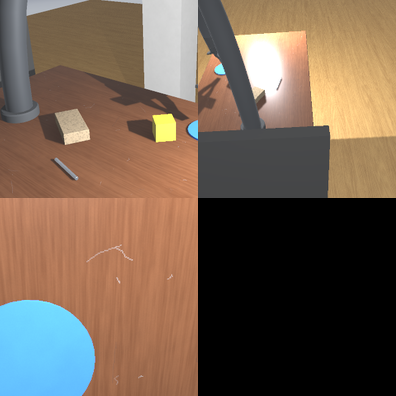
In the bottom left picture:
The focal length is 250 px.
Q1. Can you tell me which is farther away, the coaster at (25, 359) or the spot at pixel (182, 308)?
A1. The spot at pixel (182, 308).

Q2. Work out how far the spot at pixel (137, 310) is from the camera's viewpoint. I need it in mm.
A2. About 190 mm.

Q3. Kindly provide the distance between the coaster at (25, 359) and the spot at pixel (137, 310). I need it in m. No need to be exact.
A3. About 0.09 m.

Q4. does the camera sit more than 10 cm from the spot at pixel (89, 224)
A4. Yes.

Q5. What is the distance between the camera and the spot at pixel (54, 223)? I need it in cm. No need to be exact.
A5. About 16 cm.

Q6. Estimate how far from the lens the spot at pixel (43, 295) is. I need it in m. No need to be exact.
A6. About 0.16 m.

